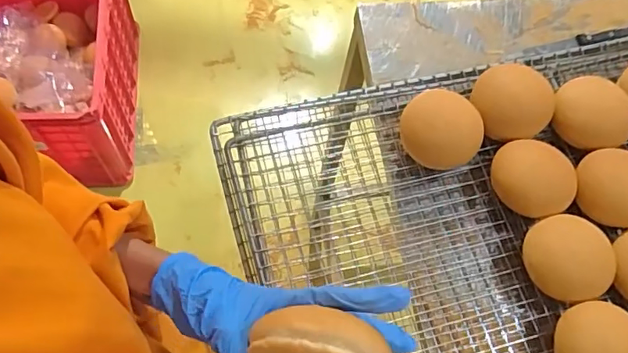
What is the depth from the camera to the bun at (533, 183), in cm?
60.1
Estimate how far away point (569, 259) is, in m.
0.54
